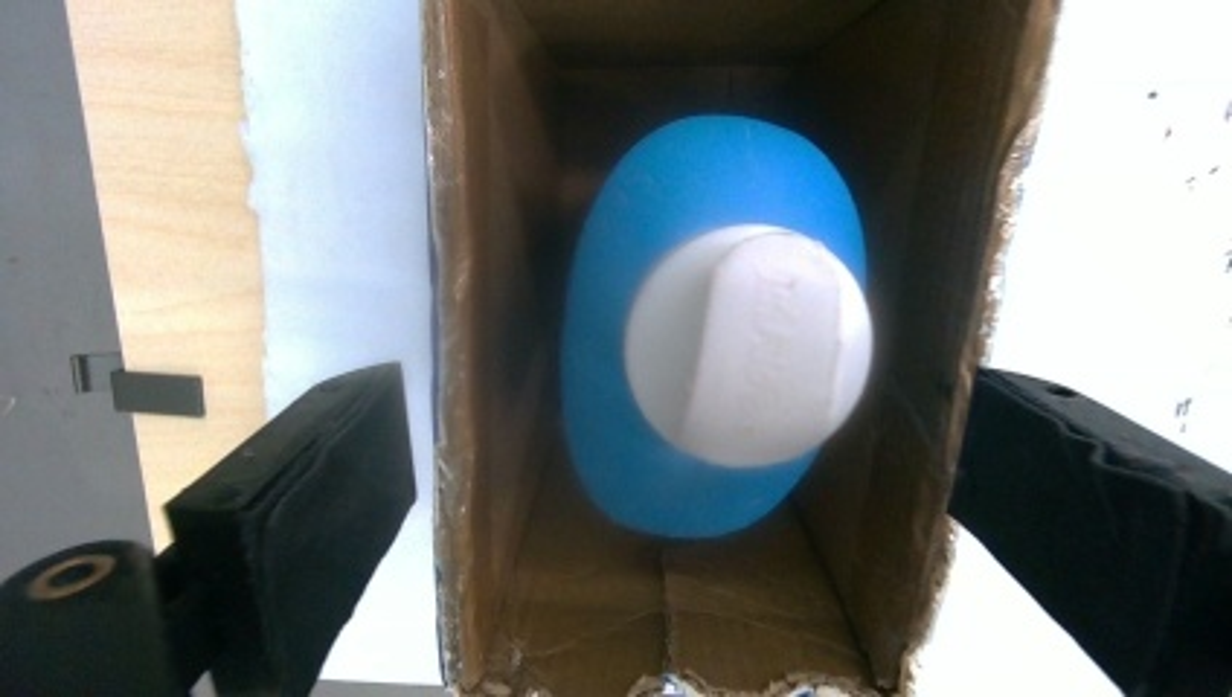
Depth to the box, please. [centimeters] Tell me briefly.
Answer:
15.9 centimetres.
What's the range from the camera to the white cap, in centimeters? Tell me briefly.
Answer:
About 7.4 centimetres from the camera.
For my lab report, what is the width of the white cap, in centimeters? Tell me briefly.
Answer:
Just about 3.0 centimetres.
